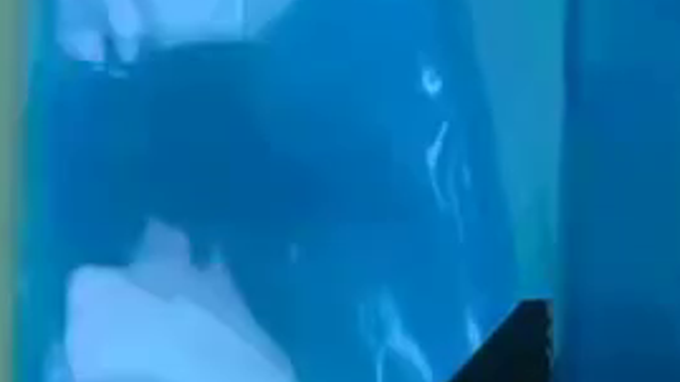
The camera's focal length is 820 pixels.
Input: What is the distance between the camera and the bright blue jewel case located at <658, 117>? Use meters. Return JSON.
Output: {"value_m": 0.063}
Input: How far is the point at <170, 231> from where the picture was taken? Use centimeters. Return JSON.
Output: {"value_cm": 23.5}
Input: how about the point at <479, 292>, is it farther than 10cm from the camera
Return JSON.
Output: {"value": true}
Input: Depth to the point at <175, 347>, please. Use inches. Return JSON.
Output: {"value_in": 9.5}
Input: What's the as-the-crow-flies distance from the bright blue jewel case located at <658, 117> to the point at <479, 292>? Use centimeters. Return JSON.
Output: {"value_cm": 18.5}
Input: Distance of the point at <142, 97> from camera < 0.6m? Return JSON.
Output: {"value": true}
